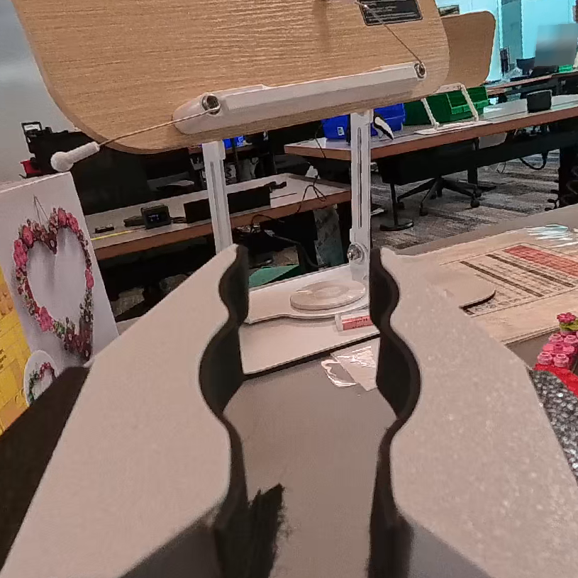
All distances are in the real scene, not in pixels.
How far is pixel <460, 424> located from pixel <379, 433>? Round it.
Roughly 21 centimeters.
Estimate depth: pixel <212, 134>. Round it.
Roughly 36 centimeters.
Estimate how far from the lens pixel <460, 424> is. Round it.
Roughly 8 centimeters.
Work out how far pixel <379, 433> is from the camera's viewpoint. Round it.
Roughly 28 centimeters.
What distance is pixel <262, 469> from the camera at? Round it.
Roughly 27 centimeters.
distance from camera to pixel <431, 234>? Round it.
Roughly 374 centimeters.
Estimate depth: pixel <84, 402>. Round it.
Roughly 9 centimeters.
Under 20 centimeters from the camera, pixel <21, 292>? (yes/no)
No.
